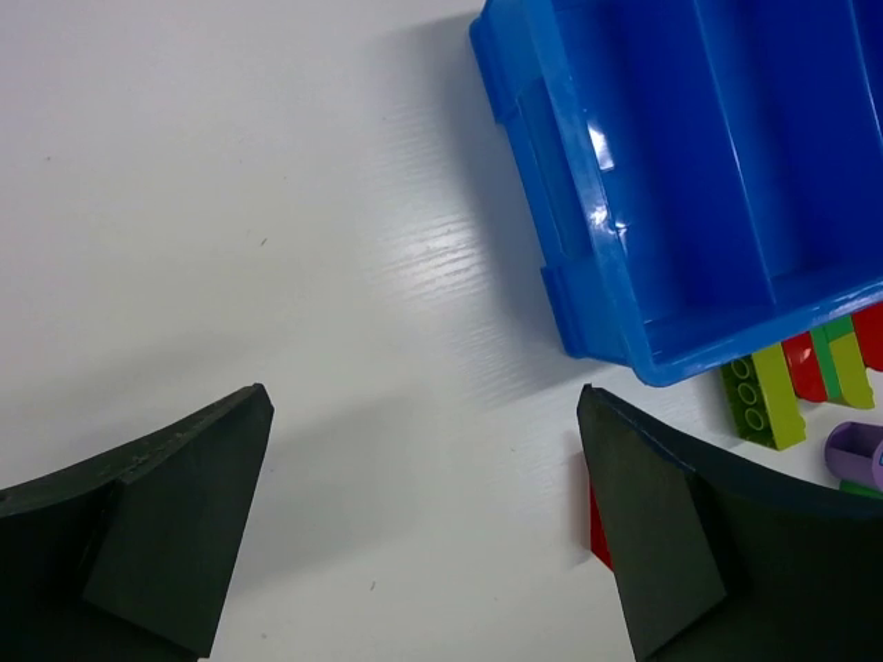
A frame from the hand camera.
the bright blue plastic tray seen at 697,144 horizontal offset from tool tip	134 millimetres to the right.
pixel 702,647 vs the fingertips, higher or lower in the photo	Lower.
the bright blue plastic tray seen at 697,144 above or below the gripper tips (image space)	Above.
